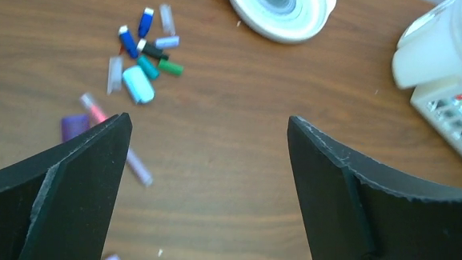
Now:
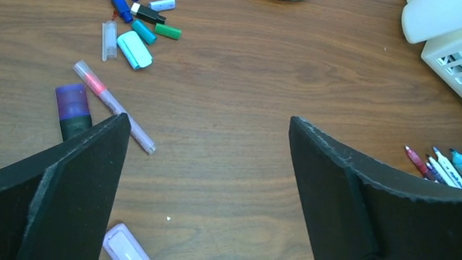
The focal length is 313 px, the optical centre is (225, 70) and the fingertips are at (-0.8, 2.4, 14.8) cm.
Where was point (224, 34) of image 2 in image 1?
[223, 72]
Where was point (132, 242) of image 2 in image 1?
out of view
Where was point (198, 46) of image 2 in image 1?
[198, 83]
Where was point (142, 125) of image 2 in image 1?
[141, 157]
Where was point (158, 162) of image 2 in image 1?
[153, 196]
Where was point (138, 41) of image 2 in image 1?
[141, 76]
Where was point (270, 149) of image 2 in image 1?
[262, 186]
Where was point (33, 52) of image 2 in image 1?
[43, 83]
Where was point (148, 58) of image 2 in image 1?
[150, 92]
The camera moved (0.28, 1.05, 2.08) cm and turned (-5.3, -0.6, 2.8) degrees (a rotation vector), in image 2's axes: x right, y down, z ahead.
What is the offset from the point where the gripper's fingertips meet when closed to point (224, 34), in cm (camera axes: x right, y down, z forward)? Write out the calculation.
Match in image 1: (223, 72)
Lens distortion: small
Corrected for the turn = (223, 72) rotated by (5.3, 0.6, -2.8) degrees = (226, 43)
Disparity in y = 43 - 34 = 9 px, too small to triangulate
Depth: about 40.2 cm
Right of the camera = (x - centre x) * depth / focal length = (224 - 225) * 40.2 / 313 = -0.1 cm
Down from the camera = (y - centre y) * depth / focal length = (34 - 70) * 40.2 / 313 = -4.6 cm
From the fingertips = (right, down, depth) - fingertips = (-0.1, -4.6, 40.2) - (-0.8, 2.4, 14.8) = (0.7, -7.0, 25.4) cm
Between the fingers? no
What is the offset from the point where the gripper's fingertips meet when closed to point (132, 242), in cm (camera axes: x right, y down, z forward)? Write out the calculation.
Match in image 1: out of view, so can't triangulate
Depth: about 27.7 cm
Right of the camera: about -8.3 cm
Down from the camera: about 15.4 cm
From the fingertips = (right, down, depth) - fingertips = (-8.3, 15.4, 27.7) - (-0.8, 2.4, 14.8) = (-7.5, 13.0, 12.9) cm
Between the fingers? no
